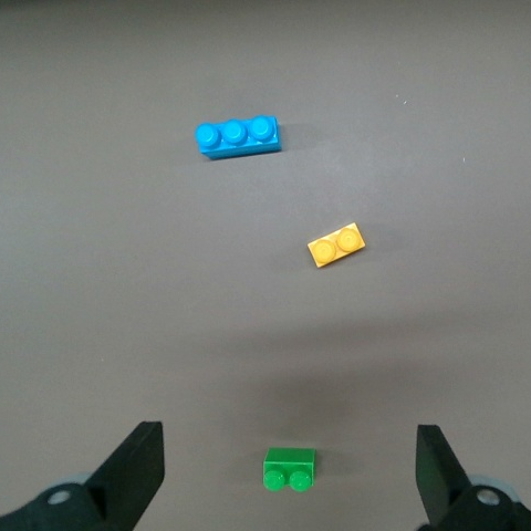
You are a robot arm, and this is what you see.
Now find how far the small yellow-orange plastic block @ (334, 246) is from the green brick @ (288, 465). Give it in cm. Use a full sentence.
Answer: The distance separating the green brick @ (288, 465) and the small yellow-orange plastic block @ (334, 246) is roughly 27.6 cm.
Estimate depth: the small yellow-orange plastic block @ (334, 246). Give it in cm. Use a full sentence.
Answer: Looking through the camera, the small yellow-orange plastic block @ (334, 246) is about 50.5 cm away.
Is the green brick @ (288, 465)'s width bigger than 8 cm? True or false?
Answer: false
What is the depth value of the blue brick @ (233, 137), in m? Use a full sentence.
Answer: The z-distance from the camera to the blue brick @ (233, 137) is 0.492 m.
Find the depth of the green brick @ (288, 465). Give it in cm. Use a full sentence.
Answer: The green brick @ (288, 465) lies at roughly 52.8 cm from the camera.
